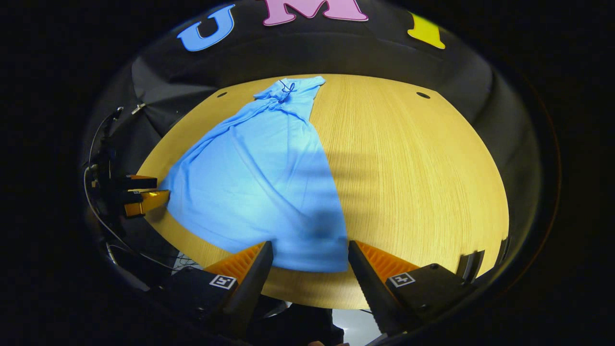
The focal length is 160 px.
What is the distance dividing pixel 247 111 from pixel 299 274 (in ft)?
1.191

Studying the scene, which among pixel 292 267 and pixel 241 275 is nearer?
pixel 241 275

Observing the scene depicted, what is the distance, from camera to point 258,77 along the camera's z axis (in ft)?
1.849

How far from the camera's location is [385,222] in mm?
150

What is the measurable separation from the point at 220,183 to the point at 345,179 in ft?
0.600

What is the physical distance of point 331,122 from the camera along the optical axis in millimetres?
268

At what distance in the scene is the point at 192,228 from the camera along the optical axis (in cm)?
16.7

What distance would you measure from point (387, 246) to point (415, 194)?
0.278 ft

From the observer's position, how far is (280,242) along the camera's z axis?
0.497 feet

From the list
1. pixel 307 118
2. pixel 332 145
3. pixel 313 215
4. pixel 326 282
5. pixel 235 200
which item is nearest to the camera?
pixel 326 282

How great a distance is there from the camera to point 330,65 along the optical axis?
459mm

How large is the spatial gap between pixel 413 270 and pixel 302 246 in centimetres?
11.3

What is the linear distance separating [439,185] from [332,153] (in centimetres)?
17.3

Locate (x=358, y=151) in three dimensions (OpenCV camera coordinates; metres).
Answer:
(0.074, -0.043, 0.217)

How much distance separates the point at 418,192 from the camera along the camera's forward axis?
164 millimetres

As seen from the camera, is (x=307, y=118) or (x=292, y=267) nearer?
(x=292, y=267)

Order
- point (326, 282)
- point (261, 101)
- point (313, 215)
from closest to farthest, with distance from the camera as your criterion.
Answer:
1. point (326, 282)
2. point (313, 215)
3. point (261, 101)

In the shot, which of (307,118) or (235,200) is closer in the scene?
(235,200)

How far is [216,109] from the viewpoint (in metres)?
0.418

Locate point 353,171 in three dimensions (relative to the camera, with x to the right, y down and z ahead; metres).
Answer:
(0.060, -0.008, 0.197)

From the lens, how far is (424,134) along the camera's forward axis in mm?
226

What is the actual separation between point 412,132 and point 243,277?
1.086ft

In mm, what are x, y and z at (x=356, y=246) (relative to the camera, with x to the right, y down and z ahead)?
(45, 74, 126)
